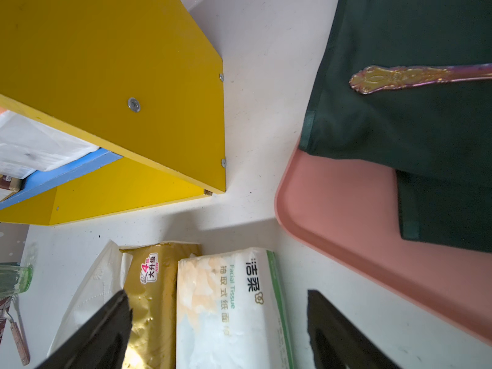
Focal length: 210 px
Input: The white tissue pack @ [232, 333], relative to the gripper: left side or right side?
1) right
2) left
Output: 1
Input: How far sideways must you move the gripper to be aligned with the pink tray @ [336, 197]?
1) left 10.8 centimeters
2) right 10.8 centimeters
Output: 2
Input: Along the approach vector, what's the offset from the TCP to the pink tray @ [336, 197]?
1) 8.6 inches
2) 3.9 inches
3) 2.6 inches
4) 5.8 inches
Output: 2
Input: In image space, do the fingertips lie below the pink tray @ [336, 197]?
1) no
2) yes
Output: 2
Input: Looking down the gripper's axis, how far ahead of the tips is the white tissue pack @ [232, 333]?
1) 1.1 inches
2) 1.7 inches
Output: 1
